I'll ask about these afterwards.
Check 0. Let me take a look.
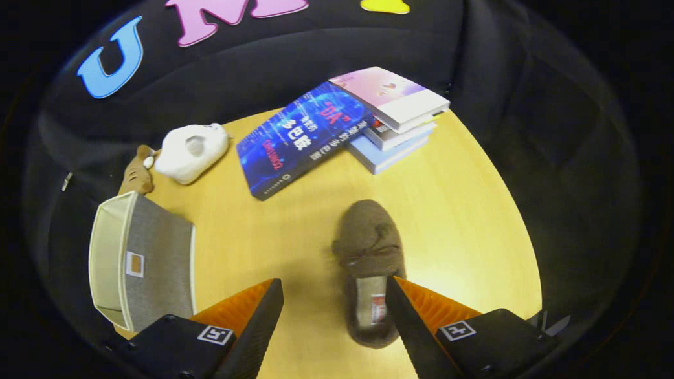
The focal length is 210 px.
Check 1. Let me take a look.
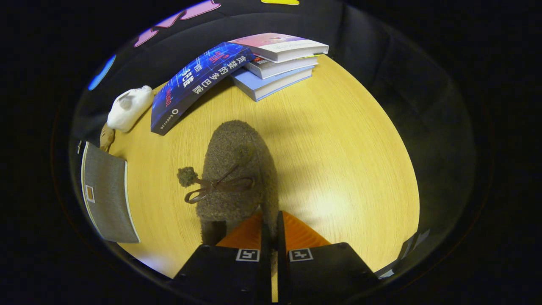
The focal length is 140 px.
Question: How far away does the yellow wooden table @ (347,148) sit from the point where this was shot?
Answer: The camera sees the yellow wooden table @ (347,148) at a depth of 0.198m.

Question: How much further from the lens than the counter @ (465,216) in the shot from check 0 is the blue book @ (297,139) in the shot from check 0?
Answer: Along the optical axis, the blue book @ (297,139) in the shot from check 0 is offset behind the counter @ (465,216) in the shot from check 0 by 0.059m.

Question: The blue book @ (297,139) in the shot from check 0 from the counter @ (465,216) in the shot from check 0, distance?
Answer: The counter @ (465,216) in the shot from check 0 lies at a distance from the blue book @ (297,139) in the shot from check 0 of about 0.345m.

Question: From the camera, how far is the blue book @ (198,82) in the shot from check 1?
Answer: The image puts the blue book @ (198,82) in the shot from check 1 at a depth of 0.195m.

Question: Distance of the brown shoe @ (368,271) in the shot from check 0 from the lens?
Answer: Measured from the camera, the brown shoe @ (368,271) in the shot from check 0 is 0.221m away.

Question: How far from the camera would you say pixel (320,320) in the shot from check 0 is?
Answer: From where the picture was taken, pixel (320,320) in the shot from check 0 is about 0.261m away.

